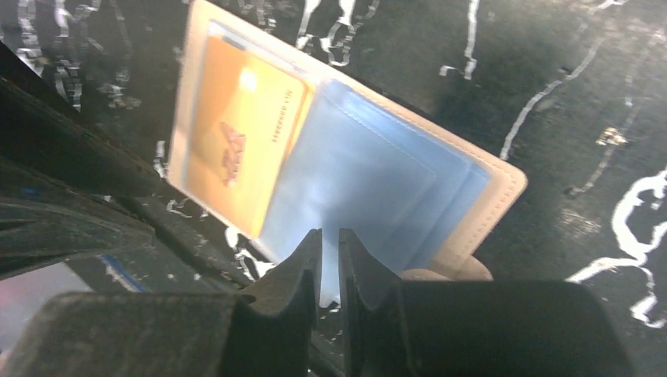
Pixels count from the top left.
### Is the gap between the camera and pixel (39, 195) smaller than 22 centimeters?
yep

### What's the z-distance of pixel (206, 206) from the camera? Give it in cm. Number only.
19.5

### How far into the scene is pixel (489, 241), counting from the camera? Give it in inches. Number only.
5.3

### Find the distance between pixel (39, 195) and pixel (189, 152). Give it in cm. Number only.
9.0

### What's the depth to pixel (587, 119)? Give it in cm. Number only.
10.8

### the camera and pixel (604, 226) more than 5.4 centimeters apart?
yep

